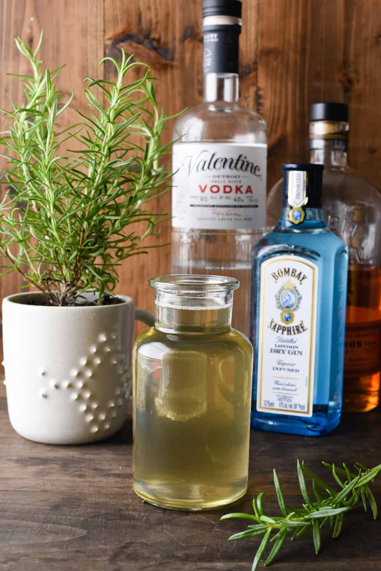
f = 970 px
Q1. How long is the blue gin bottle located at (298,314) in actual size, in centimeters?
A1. 20.4 centimeters

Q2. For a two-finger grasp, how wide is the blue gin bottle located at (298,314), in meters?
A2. 0.069 meters

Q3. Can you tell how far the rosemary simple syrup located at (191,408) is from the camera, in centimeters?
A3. 61.1 centimeters

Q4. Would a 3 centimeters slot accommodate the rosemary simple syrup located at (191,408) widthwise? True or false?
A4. False

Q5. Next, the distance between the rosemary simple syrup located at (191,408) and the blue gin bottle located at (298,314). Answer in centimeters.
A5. 15.4 centimeters

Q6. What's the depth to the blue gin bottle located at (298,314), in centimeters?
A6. 72.9 centimeters

